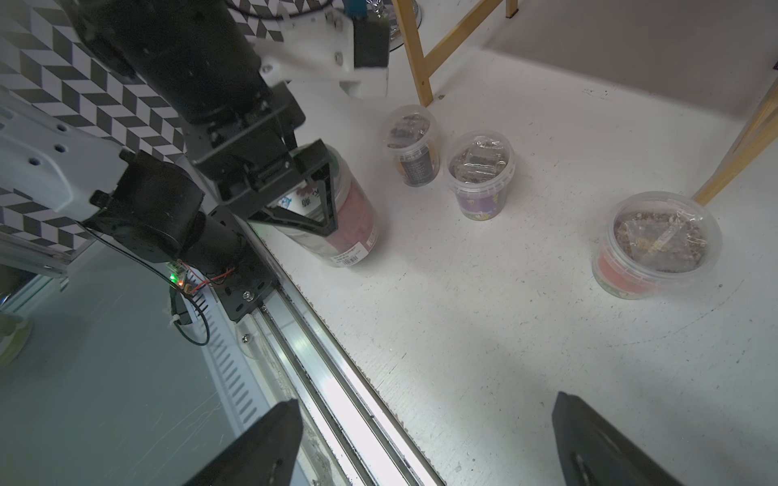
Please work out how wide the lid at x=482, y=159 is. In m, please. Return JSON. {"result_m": 0.062}
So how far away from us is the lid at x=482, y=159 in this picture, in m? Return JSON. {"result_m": 0.266}
